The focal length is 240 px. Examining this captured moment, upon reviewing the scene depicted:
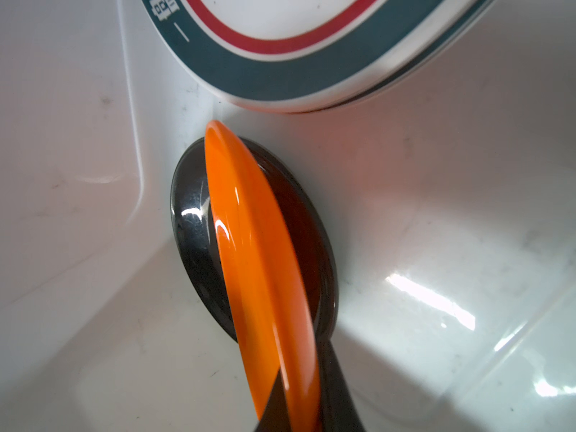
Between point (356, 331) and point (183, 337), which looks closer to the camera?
point (356, 331)

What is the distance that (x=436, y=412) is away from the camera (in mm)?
139

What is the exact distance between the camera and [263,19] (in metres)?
0.103

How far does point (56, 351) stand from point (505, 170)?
0.953ft

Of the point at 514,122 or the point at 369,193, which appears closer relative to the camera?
the point at 514,122

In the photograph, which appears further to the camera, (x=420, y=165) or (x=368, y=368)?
(x=368, y=368)

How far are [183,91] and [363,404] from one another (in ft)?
0.809

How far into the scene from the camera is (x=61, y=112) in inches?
5.64

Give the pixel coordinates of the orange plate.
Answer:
(250, 262)

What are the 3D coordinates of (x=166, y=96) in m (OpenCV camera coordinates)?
(-0.082, -0.077, 0.173)

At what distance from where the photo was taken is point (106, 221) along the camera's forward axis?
18.3 centimetres

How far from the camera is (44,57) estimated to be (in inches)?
5.13

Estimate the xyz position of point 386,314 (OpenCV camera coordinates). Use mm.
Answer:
(58, 54, 139)

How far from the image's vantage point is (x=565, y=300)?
86 mm

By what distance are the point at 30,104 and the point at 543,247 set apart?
24.2 cm

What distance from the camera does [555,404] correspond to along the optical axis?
0.323 ft

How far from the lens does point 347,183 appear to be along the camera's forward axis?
0.418ft

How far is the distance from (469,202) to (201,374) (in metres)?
0.229

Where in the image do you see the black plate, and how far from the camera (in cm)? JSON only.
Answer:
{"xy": [189, 231], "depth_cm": 18.7}
